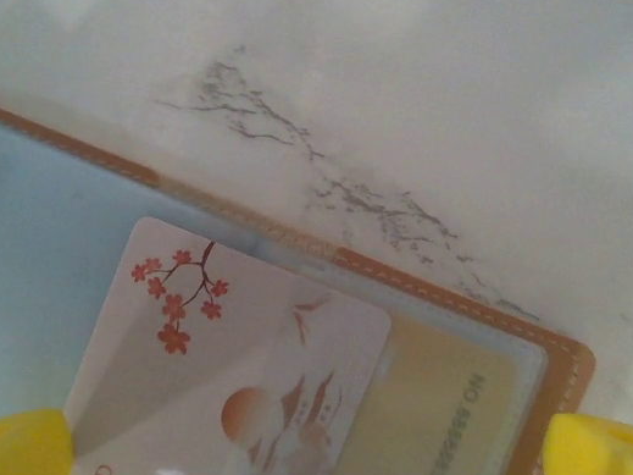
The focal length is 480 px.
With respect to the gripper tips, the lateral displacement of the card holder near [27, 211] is 5.5 centimetres to the left.
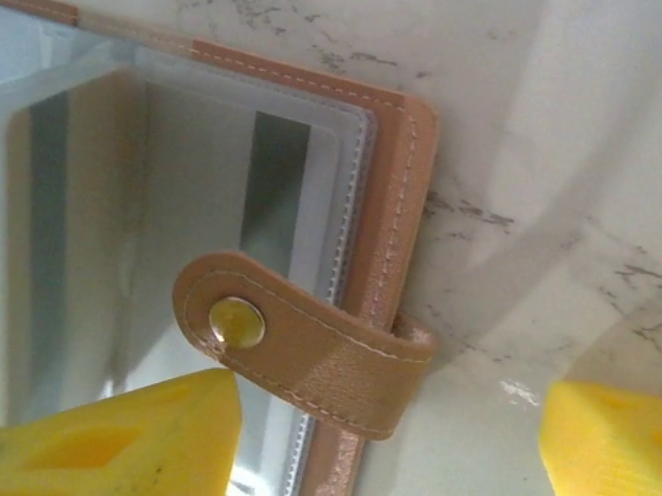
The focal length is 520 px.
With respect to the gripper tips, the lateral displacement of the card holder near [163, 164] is 5.1 centimetres to the left.
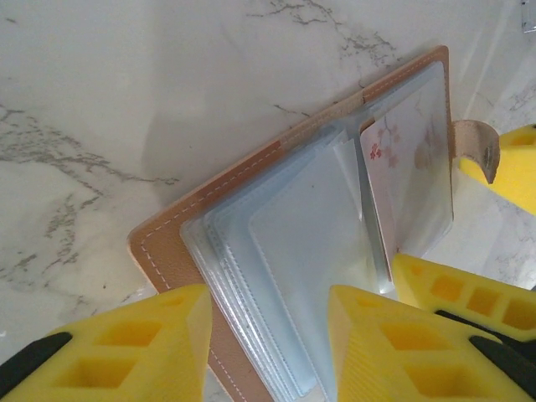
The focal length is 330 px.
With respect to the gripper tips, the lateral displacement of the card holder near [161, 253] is 3.3 centimetres to the left.
